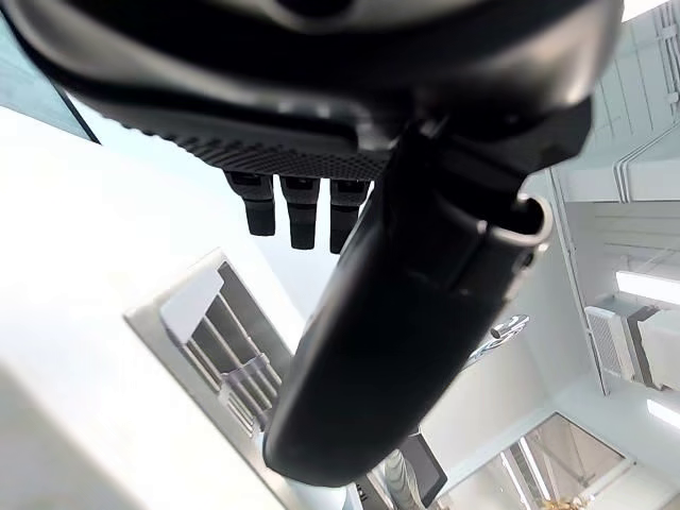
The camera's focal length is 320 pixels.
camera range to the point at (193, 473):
8.2 inches.
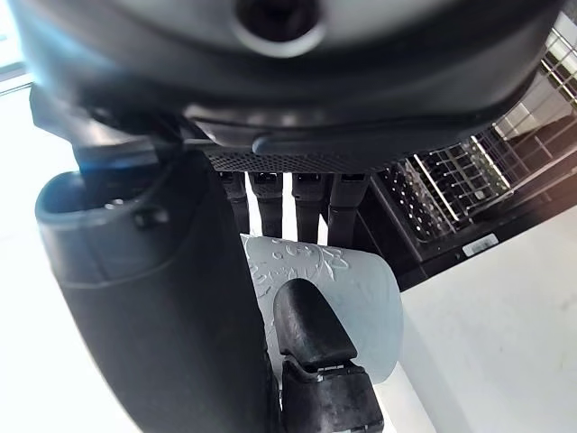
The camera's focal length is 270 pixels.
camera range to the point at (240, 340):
2.6 inches.
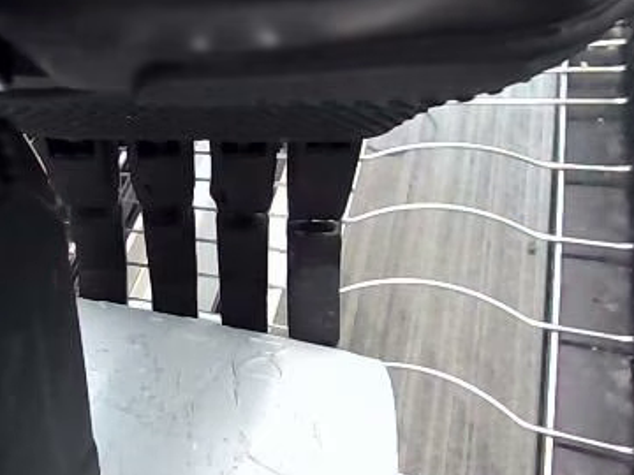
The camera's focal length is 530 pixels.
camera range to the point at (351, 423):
4.3 inches.
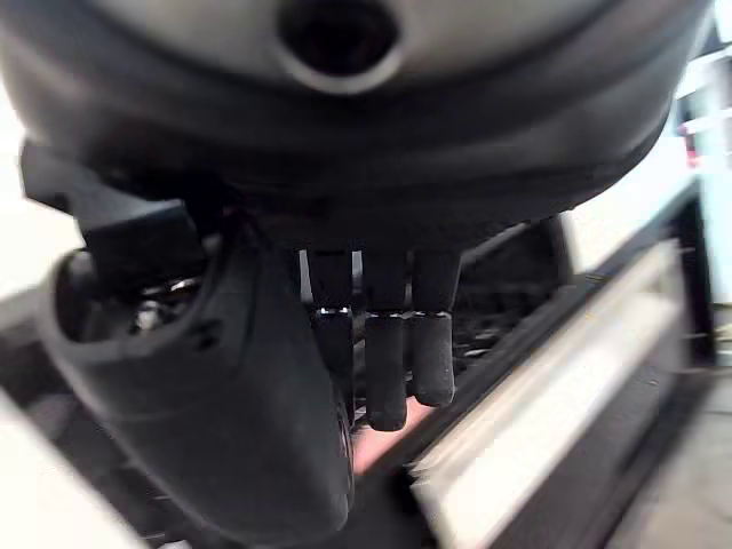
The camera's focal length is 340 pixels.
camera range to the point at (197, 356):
1.9 inches.
